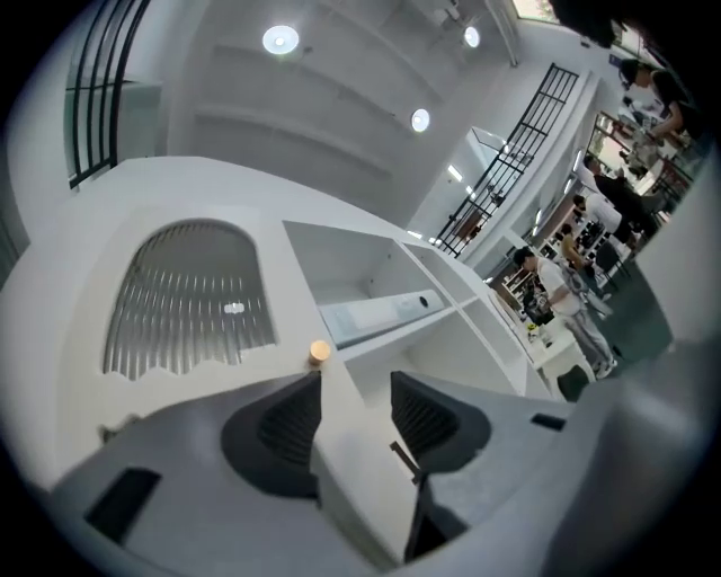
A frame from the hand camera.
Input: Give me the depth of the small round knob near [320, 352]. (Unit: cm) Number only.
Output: 15.2
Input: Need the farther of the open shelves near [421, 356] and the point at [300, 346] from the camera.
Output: open shelves near [421, 356]
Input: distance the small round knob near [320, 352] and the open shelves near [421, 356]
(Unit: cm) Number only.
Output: 46.3
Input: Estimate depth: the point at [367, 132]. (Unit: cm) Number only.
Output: 338.1
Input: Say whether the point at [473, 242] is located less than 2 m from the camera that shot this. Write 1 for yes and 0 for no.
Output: 0
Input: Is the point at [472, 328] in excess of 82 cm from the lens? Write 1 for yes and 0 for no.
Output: 0
